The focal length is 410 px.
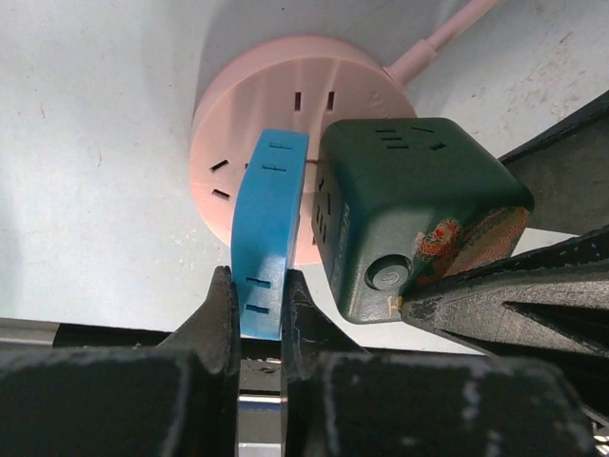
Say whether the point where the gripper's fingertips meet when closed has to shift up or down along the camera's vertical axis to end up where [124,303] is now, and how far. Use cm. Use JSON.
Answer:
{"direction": "down", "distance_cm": 2.7}

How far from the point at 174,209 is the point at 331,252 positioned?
0.095 metres

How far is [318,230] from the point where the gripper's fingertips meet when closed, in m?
0.031

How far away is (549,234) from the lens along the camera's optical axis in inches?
9.49

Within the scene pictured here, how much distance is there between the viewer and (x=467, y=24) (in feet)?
0.541

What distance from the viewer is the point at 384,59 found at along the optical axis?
169 millimetres

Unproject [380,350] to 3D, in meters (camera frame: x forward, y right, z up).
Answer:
(0.299, 0.054, -0.088)

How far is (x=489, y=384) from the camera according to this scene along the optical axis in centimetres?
3.4

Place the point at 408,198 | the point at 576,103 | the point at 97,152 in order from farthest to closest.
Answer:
the point at 576,103
the point at 97,152
the point at 408,198

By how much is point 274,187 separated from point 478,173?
0.204 feet

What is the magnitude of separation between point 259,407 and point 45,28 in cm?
28.9

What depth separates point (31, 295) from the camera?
221 mm

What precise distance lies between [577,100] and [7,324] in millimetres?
330

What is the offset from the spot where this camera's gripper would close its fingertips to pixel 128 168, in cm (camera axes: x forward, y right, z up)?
(3.3, -6.6, 4.5)

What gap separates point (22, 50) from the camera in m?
0.145

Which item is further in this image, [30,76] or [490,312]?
[30,76]

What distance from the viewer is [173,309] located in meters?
0.245

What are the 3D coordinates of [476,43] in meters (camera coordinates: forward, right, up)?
(0.171, 0.069, 0.075)

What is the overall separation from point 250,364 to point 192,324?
209mm

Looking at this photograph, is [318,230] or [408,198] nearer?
[408,198]

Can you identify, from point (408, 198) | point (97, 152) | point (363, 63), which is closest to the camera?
point (408, 198)

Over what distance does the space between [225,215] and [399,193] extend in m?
0.084

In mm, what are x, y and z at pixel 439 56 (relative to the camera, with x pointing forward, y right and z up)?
(172, 55, 70)

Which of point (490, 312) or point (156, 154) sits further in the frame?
point (156, 154)

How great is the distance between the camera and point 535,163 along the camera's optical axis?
0.150m

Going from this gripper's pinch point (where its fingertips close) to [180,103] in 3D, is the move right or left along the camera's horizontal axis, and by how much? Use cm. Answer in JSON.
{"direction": "left", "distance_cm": 3.7}

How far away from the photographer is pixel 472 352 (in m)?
0.311
